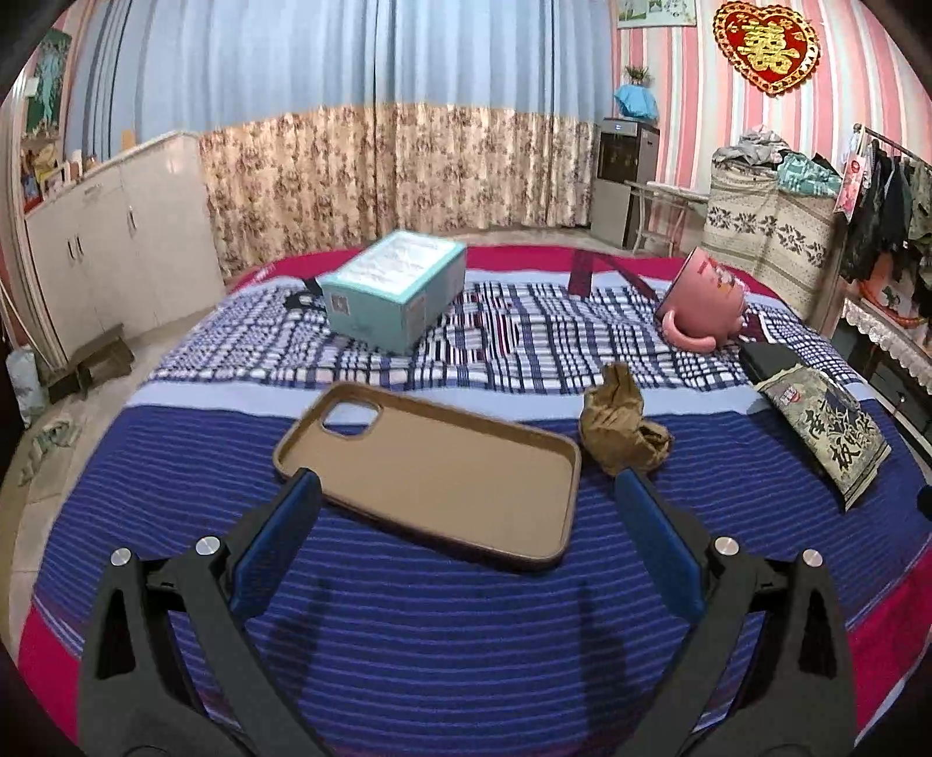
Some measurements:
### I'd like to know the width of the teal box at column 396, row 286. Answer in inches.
about 4.8 in

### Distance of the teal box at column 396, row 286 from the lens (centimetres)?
about 23.8 cm

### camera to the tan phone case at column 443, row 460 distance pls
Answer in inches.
about 7.0 in

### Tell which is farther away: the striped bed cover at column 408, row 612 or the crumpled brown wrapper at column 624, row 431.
the crumpled brown wrapper

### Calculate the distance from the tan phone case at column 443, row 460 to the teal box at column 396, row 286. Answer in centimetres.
about 12.5 cm

